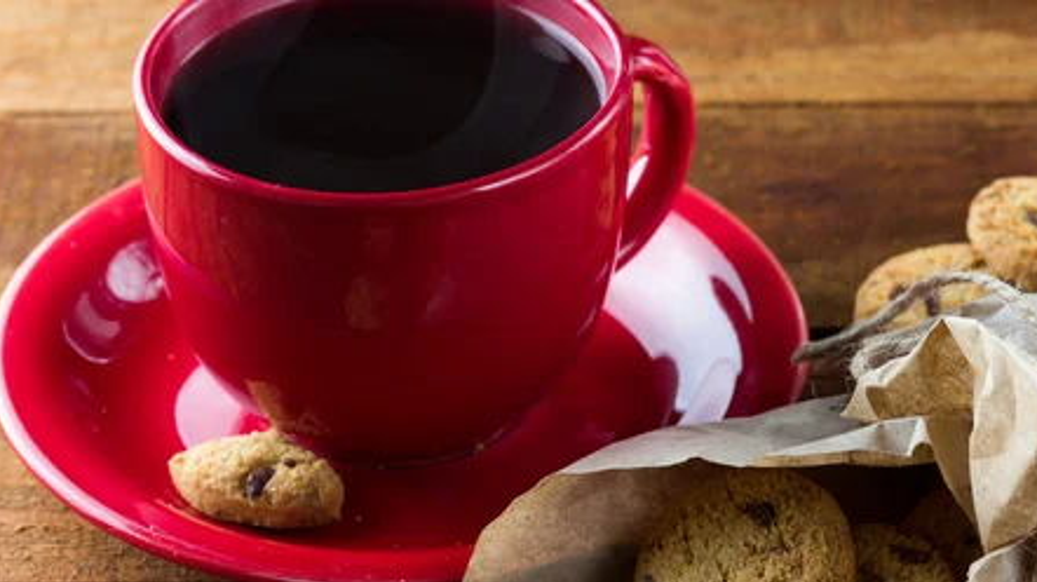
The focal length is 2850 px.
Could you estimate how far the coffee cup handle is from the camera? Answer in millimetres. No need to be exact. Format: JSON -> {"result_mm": 562}
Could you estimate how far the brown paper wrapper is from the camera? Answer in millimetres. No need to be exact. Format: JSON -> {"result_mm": 499}
